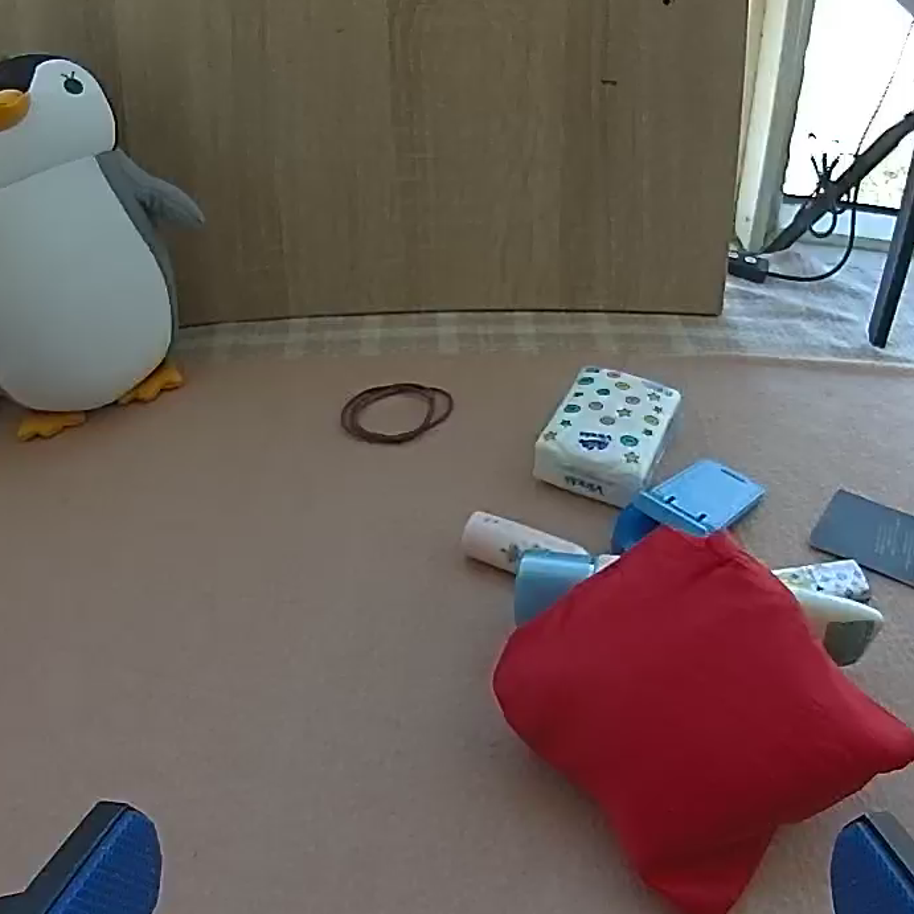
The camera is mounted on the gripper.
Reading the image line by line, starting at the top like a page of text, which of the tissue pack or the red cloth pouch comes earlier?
The tissue pack
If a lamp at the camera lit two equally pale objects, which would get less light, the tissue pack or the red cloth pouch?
The tissue pack
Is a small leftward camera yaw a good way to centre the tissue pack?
No
